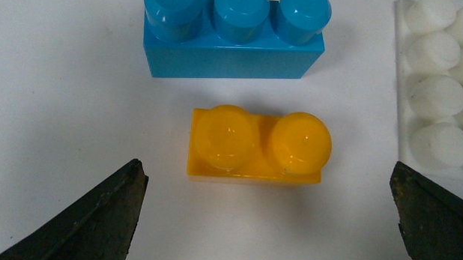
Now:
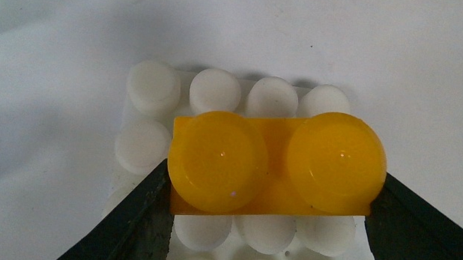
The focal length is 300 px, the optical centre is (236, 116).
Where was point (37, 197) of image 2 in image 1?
[355, 88]
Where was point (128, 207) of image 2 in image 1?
on the gripper
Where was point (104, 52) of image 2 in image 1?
out of view
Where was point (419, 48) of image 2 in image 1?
out of view
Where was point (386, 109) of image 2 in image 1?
out of view
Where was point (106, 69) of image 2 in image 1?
[379, 8]
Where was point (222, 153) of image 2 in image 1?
moved
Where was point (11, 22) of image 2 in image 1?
out of view
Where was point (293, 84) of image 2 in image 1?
out of view
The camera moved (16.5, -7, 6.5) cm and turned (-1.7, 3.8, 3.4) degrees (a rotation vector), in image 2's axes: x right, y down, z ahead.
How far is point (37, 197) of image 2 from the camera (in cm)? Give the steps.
In image 1: (355, 88)
Lens distortion: small
Without the rotation = (355, 88) rotated by (1.7, -3.8, -3.4) degrees = (331, 73)
Parallax in x = 331 − 37 = 294 px
Pixels from centre = 331 − 236 = 95 px
Depth = (focal length × move right − pixels from centre × move ahead) / parallax = (300 × 16.5 − 95 × 6.5) / 294 = (4950 − 617.5) / 294 = 4332.5 / 294 = 14.7 cm
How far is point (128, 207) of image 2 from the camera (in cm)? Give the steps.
In image 1: it moves with the camera, so can't triangulate
Depth by eye ≈ 7.4 cm
